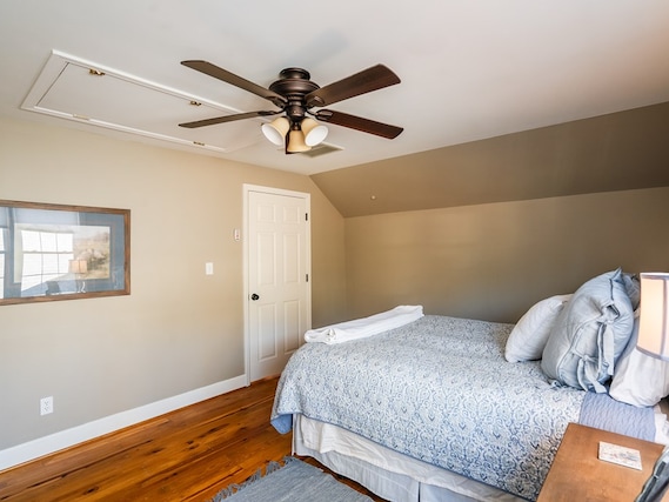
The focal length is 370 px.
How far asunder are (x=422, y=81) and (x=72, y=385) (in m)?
3.22

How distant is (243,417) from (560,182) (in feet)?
11.5

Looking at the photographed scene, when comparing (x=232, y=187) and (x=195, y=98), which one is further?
(x=232, y=187)

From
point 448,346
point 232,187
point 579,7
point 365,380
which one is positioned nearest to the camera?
point 579,7

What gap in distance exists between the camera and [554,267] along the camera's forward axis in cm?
353

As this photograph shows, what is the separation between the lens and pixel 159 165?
129 inches

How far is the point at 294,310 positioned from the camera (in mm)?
4420

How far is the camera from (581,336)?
5.30 ft

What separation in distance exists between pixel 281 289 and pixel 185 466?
6.82ft

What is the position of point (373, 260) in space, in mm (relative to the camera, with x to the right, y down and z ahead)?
(528, 127, 4927)

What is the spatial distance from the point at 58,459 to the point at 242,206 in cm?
247

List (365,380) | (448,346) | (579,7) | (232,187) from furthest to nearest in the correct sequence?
(232,187) → (448,346) → (365,380) → (579,7)

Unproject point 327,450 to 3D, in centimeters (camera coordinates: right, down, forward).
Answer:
(-4, 120, 221)

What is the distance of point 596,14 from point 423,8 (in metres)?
0.72

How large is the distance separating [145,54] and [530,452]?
247cm

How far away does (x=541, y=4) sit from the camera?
140 centimetres

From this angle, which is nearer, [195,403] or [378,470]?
[378,470]

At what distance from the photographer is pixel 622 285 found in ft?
5.86

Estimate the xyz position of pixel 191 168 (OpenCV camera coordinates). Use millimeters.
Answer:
(-1326, -764, 3485)

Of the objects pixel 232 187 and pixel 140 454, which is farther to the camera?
pixel 232 187

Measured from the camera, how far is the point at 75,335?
2.85 m

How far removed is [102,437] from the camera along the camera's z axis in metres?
2.91

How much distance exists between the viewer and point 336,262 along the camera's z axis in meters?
5.08
